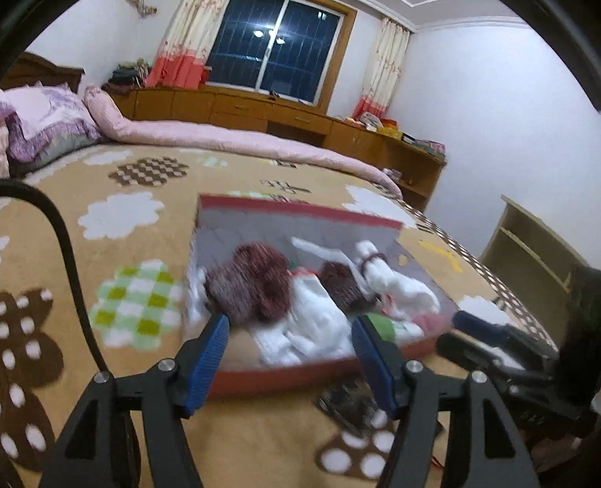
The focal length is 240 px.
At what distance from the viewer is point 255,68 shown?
2.085 metres

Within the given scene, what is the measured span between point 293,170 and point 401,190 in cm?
172.1

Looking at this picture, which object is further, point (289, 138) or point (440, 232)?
point (289, 138)

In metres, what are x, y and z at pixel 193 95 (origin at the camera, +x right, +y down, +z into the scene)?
(-0.915, -1.338, 1.640)

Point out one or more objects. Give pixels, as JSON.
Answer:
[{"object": "small shelf", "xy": [531, 240]}]

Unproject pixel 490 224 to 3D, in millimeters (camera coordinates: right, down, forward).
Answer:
(1363, -160, 1288)

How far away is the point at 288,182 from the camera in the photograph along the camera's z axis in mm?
665

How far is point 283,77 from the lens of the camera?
2.221m

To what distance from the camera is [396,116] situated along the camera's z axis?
228.9cm

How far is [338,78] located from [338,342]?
112.43 inches

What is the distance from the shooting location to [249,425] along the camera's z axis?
12.5 centimetres

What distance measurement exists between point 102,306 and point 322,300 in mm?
213

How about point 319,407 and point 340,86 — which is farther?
point 340,86

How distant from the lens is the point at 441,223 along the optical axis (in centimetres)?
174.4

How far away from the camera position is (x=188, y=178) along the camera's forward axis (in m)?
0.506

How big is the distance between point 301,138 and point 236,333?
2291mm

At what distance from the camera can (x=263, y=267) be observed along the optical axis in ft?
0.566

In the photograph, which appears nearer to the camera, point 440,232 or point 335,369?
point 335,369
